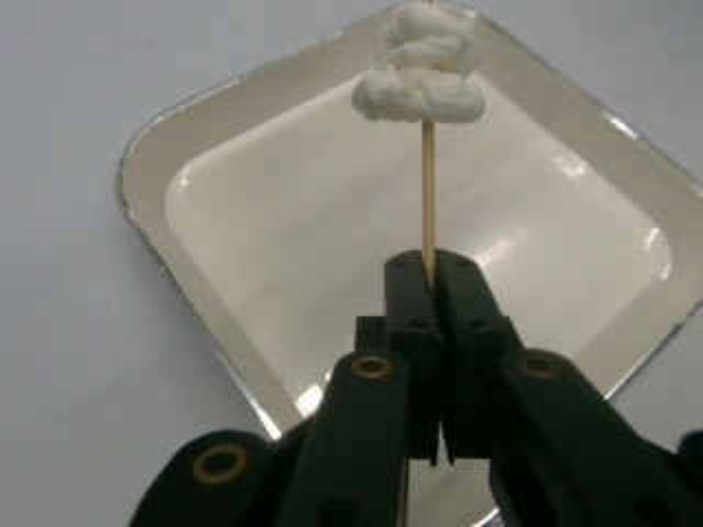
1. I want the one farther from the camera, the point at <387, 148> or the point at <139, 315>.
the point at <387, 148>
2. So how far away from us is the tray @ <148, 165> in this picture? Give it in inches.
6.1 inches.
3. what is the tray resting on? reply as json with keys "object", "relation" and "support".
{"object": "tray", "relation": "on", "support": "light grey surface"}
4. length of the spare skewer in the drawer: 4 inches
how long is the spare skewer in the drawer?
the spare skewer in the drawer is 4 inches long.
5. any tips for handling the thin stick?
grip gently so it doesn't snap
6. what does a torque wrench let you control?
it lets you control how tightly a bolt or nut gets turned.
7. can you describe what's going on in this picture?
a black gripper is pinching a thin wooden stick with a puffy white blob on its end. below it is a shiny, pale square tray with rounded corners and a silvery rim. everything sits over a plain light grey surface.
